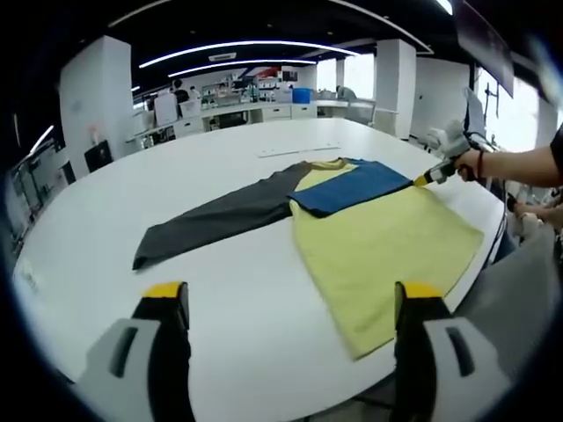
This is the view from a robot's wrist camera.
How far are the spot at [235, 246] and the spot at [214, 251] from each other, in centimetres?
About 3.3 centimeters.
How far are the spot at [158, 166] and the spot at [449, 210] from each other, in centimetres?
About 92.2 centimeters.
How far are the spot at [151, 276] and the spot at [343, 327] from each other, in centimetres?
About 26.5 centimeters.
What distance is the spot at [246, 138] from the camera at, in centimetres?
About 75.5 centimeters.
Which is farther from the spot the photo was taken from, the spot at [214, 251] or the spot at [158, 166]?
The spot at [158, 166].
